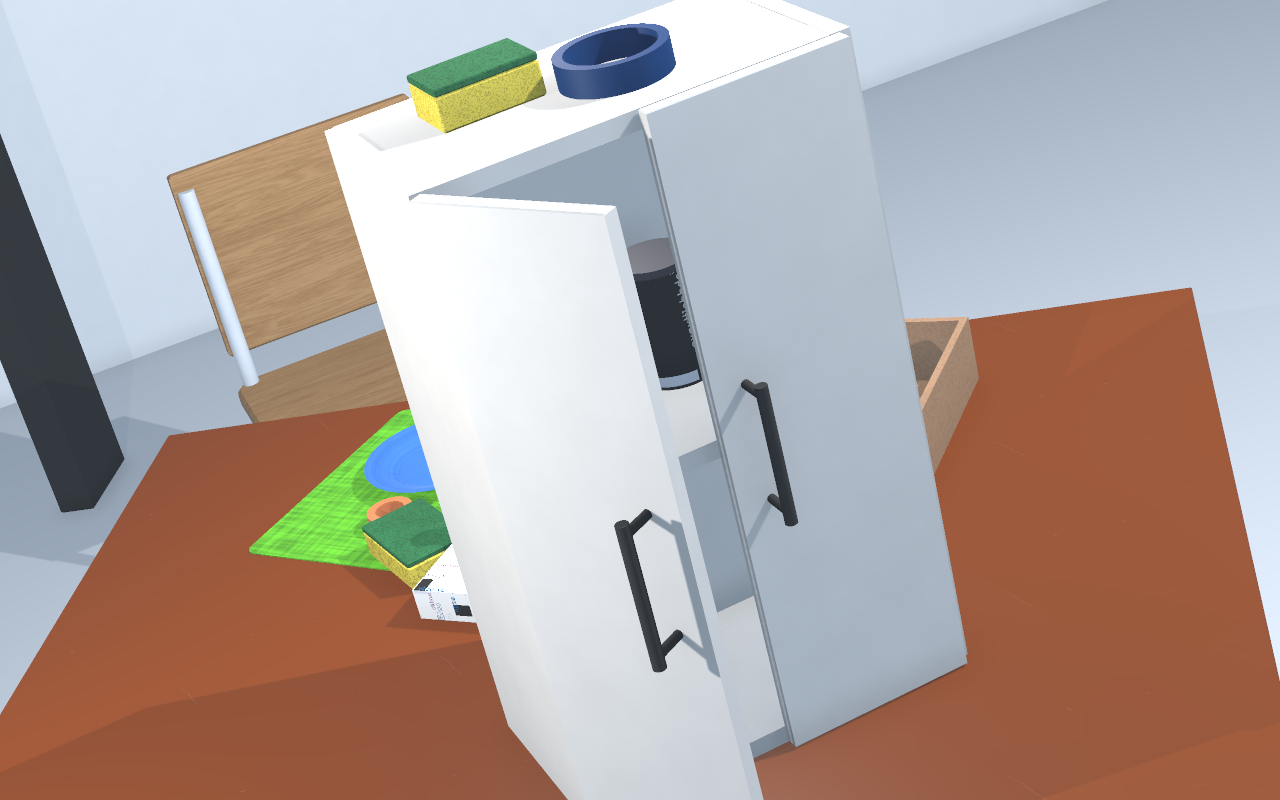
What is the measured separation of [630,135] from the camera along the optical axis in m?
1.861

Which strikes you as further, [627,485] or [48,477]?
[48,477]

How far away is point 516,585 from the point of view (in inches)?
68.96

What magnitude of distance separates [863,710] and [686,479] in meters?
0.266

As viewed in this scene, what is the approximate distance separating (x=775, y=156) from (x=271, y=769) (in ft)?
2.535

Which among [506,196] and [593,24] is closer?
[506,196]

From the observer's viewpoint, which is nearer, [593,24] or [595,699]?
[595,699]

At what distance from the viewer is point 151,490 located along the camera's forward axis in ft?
8.508

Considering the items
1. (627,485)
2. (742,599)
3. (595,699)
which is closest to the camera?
(627,485)

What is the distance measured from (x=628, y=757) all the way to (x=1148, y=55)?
402.8 centimetres

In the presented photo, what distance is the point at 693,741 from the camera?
5.570ft

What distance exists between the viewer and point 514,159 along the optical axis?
5.262 ft

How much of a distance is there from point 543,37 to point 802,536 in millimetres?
3600

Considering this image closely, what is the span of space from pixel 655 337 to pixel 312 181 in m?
1.967

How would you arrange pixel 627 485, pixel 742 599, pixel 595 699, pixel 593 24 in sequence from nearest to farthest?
1. pixel 627 485
2. pixel 595 699
3. pixel 742 599
4. pixel 593 24

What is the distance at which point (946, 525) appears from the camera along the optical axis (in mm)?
2143

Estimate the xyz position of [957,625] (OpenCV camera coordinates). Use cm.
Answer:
(27.5, 19.5, 191.6)

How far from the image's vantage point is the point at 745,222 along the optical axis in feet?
5.535

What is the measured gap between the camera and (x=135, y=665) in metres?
2.252

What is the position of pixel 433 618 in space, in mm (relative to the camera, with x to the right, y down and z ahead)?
(-205, 217, 2197)

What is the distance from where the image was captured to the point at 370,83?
514.0 centimetres

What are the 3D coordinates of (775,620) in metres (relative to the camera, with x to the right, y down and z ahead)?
(0.112, 0.182, 1.829)

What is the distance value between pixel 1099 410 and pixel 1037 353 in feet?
0.505
